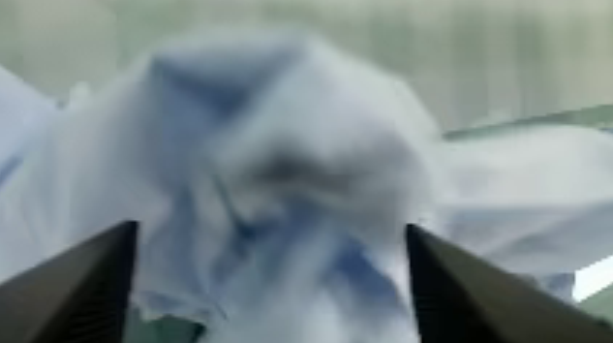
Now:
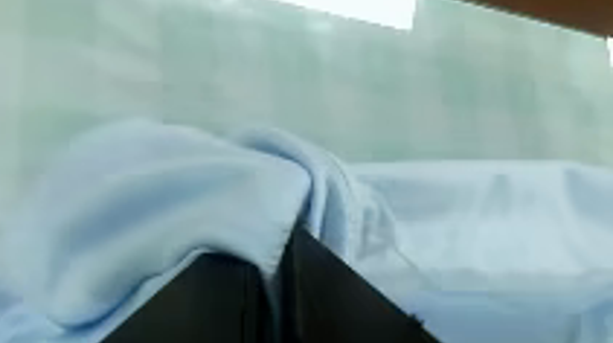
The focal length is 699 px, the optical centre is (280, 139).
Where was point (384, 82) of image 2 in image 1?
out of view
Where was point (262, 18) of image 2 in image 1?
out of view
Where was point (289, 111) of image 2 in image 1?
out of view
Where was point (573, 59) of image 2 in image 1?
out of view
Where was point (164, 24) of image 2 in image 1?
out of view
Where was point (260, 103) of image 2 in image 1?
out of view
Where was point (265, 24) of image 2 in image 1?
out of view
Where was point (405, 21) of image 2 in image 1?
out of view
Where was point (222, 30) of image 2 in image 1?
out of view
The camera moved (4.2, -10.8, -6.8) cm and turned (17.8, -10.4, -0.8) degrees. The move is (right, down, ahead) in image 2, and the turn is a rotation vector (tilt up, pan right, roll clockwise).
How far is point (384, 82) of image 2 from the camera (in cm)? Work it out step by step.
Match in image 1: out of view, so can't triangulate
Depth ~ 51.6 cm
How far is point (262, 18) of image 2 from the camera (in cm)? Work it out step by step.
Match in image 1: out of view, so can't triangulate
Depth ~ 47.6 cm
